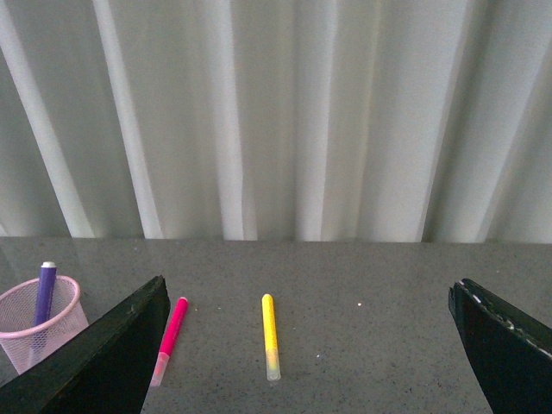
Is it more than 94 cm from the camera to the spot at pixel (355, 211)?
Options: No | Yes
No
Is it more than 60 cm from the camera to the pink pen located at (170, 339)?
Options: Yes | No
No
Is it more than 30 cm from the camera to the spot at pixel (311, 149)?
Options: Yes | No
Yes
Is it more than 30 cm from the camera to the spot at pixel (352, 391)?
Options: No | Yes
Yes
Is it more than 29 cm from the camera to the spot at pixel (243, 301)?
Options: No | Yes
Yes
